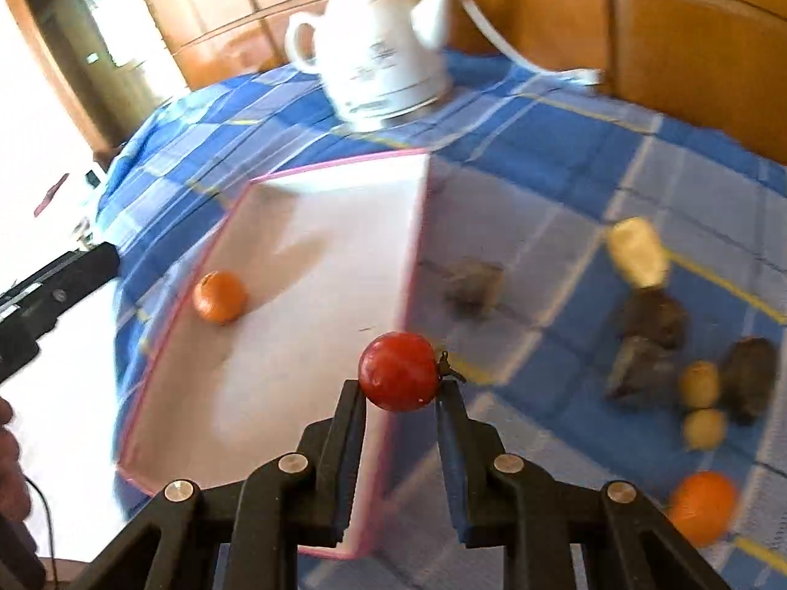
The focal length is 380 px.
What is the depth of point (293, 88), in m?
0.620
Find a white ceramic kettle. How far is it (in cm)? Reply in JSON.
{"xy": [380, 64], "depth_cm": 34.6}
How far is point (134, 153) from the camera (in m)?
0.696
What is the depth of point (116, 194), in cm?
61.5
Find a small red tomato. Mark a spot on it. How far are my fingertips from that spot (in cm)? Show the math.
Where the fingertips would meet: at (402, 394), depth ≈ 12.9 cm
Small red tomato: at (400, 370), depth ≈ 10.6 cm
Ahead = object depth - fingertip depth = 10.6 - 12.9 = -2.3 cm
Right of the fingertips ≈ -0.1 cm
Down from the fingertips ≈ -1.4 cm
Distance = √(ahead² + right² + down²) = √((-2.3)² + (-0.1)² + (-1.4)²) = 2.7 cm
